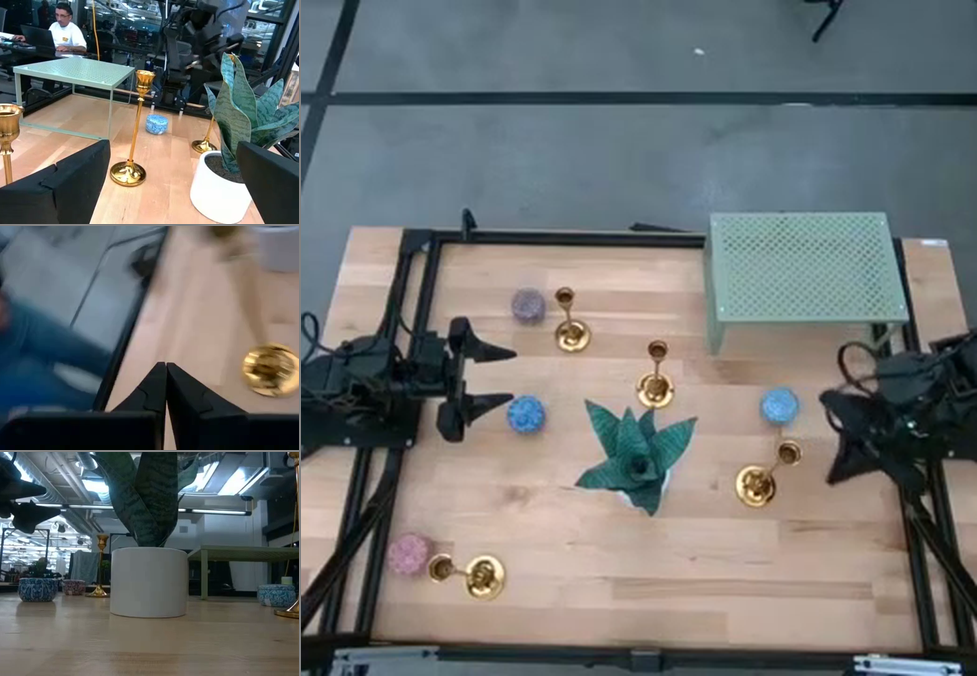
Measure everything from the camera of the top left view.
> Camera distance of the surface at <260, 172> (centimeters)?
approx. 8.5 cm
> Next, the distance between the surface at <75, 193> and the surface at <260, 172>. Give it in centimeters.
approx. 7.5 cm
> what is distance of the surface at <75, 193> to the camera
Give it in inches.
approx. 2.8 in
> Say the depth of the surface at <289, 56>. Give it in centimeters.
approx. 64.1 cm
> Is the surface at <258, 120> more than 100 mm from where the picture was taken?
yes
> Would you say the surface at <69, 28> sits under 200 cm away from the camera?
no
